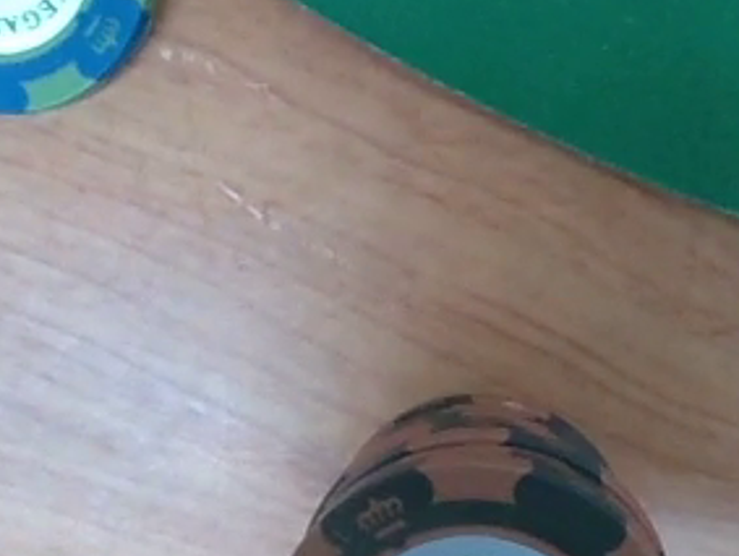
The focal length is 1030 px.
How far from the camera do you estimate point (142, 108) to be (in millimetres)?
135

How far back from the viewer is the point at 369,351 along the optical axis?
134 mm

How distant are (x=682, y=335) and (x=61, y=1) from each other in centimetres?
8.5

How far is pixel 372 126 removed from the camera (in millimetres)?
130

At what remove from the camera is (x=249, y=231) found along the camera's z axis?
0.442 feet

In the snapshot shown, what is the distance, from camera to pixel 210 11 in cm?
13.1

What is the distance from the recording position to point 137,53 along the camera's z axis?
13.4 cm

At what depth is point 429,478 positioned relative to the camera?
94 mm

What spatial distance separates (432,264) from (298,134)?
0.02 m

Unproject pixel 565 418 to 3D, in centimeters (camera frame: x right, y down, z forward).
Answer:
(2.5, 1.8, 13.1)

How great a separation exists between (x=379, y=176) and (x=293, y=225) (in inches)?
0.50

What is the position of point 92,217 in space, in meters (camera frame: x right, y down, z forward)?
(-0.034, -0.007, 0.138)

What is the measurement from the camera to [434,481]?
3.71 inches

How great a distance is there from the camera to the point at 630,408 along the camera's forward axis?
12.9cm

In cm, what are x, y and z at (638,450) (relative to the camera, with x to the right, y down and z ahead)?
(3.5, 2.3, 13.0)

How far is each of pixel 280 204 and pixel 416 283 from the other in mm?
20

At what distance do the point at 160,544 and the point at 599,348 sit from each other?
65 millimetres

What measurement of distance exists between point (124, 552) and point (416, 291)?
0.05 metres
